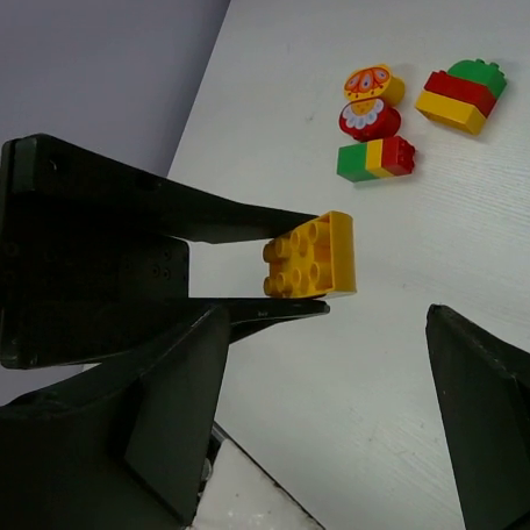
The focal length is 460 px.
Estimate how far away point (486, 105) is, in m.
0.429
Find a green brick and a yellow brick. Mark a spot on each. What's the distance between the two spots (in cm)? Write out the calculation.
Green brick: pixel (478, 71), depth ~ 42.3 cm
Yellow brick: pixel (444, 110), depth ~ 43.7 cm
Difference in the image plane ~ 4.3 cm
Depth difference = 43.7 - 42.3 = 1.4 cm
Straight-line distance = sqrt(difference in the image plane**2 + depth difference**2) = sqrt(4.3**2 + 1.4**2) = 4.5 cm
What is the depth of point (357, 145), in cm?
49.4
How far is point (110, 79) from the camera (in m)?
0.716
